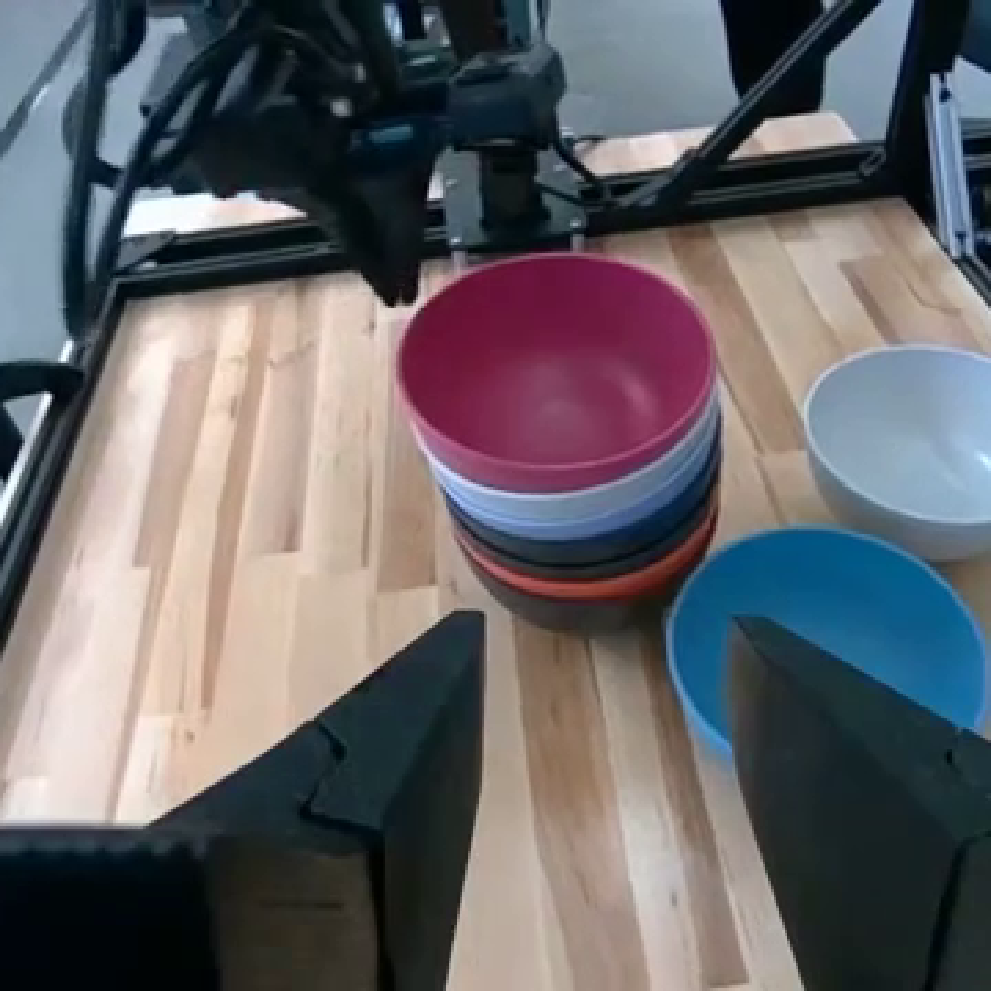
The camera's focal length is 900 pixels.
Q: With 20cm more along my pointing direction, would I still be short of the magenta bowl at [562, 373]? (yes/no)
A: yes
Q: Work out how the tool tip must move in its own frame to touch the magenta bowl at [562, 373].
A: right: 0.1cm / down: 4.1cm / forward: 37.4cm
